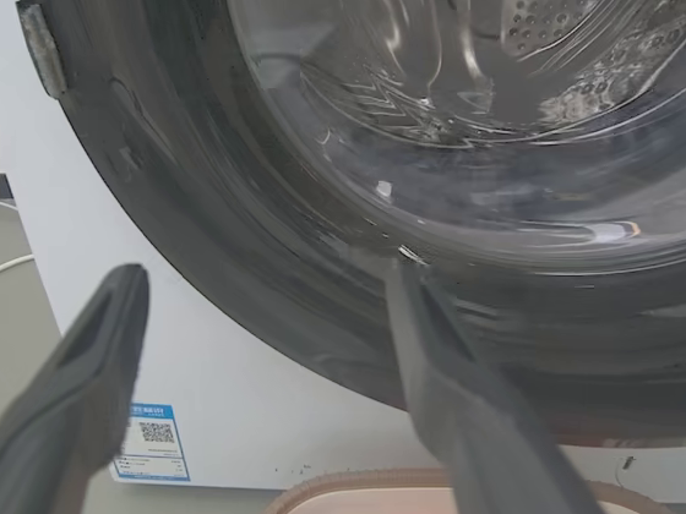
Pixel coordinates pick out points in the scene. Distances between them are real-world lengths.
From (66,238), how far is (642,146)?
0.367 metres

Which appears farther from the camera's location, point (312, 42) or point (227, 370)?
point (227, 370)

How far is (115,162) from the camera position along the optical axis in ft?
1.037

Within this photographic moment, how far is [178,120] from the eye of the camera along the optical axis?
30.7 centimetres

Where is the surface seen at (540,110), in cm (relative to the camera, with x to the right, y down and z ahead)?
(12.3, -9.2, 38.2)

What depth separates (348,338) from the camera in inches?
14.56

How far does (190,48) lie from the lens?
11.70 inches

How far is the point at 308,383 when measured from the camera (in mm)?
459

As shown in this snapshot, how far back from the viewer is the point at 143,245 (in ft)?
1.265

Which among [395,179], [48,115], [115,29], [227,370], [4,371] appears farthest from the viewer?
[4,371]

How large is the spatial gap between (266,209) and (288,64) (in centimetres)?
8.5

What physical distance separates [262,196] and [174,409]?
235 mm

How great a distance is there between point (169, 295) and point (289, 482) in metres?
0.231

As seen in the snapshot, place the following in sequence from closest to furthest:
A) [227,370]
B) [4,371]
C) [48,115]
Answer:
[48,115]
[227,370]
[4,371]

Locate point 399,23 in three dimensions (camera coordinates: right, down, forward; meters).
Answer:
(0.033, -0.137, 0.350)

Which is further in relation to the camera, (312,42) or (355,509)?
(355,509)

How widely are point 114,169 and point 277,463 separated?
31.3cm

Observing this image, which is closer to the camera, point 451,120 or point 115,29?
point 115,29

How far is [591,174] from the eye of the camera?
37.6 cm

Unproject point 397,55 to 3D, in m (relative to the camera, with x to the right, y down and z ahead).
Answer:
(0.032, -0.122, 0.361)

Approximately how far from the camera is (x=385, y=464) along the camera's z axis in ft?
1.683

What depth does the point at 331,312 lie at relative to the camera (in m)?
0.369

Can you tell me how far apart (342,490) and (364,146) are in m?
0.238
